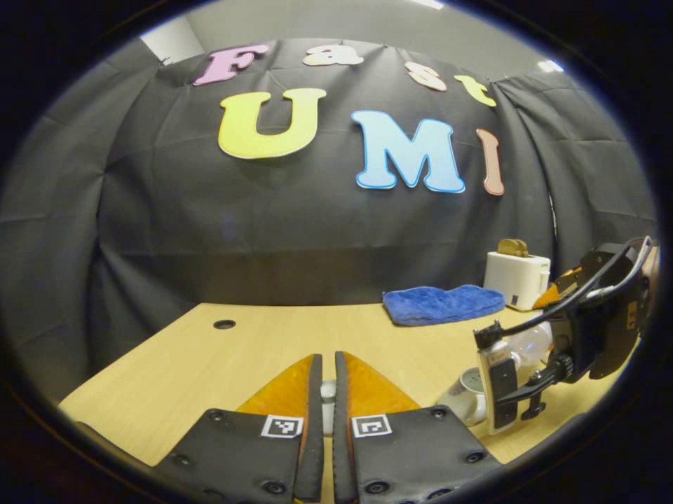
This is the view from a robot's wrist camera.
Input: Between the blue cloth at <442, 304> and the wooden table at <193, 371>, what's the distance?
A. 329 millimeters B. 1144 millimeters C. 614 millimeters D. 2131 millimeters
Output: C. 614 millimeters
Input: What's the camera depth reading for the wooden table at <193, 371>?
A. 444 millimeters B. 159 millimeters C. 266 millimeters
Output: C. 266 millimeters
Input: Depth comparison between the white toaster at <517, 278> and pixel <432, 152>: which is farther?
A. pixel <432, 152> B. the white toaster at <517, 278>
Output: A. pixel <432, 152>
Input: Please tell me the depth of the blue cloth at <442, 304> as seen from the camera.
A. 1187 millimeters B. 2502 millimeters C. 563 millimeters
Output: C. 563 millimeters
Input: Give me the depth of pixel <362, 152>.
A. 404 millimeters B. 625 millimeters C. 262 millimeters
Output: B. 625 millimeters
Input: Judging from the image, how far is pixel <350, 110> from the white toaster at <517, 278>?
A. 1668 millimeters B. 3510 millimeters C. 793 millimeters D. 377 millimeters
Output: C. 793 millimeters
